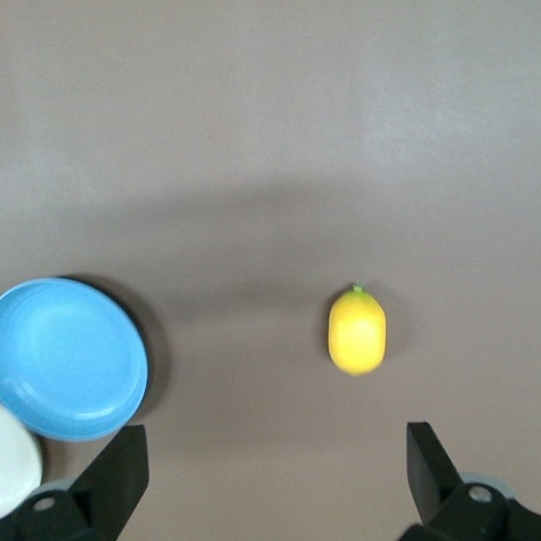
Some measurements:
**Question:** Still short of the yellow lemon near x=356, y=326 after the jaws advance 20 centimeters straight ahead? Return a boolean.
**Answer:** True

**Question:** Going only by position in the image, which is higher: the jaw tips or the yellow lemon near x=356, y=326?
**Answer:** The yellow lemon near x=356, y=326.

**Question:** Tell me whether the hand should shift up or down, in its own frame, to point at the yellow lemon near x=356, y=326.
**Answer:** Down.

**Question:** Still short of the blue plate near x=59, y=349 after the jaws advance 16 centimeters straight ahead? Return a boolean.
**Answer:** True

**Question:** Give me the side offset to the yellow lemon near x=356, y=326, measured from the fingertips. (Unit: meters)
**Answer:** Right by 0.061 meters.

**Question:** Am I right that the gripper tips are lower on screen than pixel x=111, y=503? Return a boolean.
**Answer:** False.

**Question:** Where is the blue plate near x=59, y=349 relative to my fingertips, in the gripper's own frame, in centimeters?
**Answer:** Left by 27.5 centimeters, down by 7.5 centimeters, forward by 34.5 centimeters.

